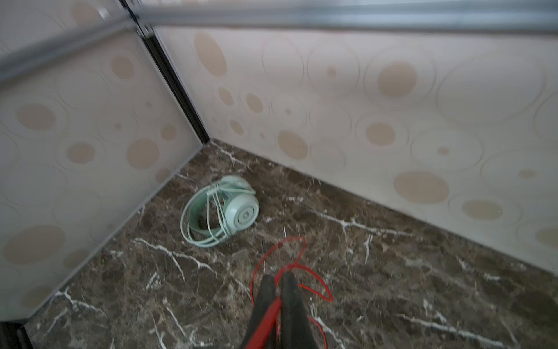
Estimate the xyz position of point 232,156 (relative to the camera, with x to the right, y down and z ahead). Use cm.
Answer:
(-17.4, -5.5, 74.1)

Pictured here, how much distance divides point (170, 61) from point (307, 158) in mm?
527

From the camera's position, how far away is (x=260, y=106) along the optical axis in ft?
1.802

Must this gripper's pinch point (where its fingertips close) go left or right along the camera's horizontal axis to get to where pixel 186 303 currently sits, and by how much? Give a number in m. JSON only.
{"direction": "left", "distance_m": 0.218}

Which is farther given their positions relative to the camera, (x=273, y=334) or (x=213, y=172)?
(x=213, y=172)

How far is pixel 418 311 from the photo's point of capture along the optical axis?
0.391m

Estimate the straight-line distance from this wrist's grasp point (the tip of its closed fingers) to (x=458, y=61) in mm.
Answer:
356

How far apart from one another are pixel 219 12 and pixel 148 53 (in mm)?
365

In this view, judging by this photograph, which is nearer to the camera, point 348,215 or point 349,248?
point 349,248

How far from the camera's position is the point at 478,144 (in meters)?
0.321

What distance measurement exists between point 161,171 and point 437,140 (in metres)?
0.839

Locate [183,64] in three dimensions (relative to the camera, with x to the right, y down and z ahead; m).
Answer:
(-0.293, -0.312, 0.604)

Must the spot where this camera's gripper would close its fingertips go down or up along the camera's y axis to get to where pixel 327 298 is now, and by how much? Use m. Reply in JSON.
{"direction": "down", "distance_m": 0.209}

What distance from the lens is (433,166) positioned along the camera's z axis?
392mm

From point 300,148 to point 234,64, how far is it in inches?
10.79

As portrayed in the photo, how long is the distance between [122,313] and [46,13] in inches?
25.80

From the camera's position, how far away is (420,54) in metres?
0.283

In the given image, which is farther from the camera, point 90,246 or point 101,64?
point 90,246

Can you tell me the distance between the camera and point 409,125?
0.364 meters

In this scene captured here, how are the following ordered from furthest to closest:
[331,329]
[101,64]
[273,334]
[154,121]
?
[154,121] → [101,64] → [331,329] → [273,334]

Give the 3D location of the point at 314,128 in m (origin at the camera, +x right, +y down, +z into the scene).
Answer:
(0.090, -0.105, 0.499)

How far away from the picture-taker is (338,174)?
0.567 m

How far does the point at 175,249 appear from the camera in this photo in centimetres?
55.3

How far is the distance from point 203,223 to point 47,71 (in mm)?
490

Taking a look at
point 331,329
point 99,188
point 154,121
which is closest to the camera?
point 331,329

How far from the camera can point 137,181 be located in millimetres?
688

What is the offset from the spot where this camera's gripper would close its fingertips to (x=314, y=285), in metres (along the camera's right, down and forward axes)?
(0.082, 0.192, 0.353)
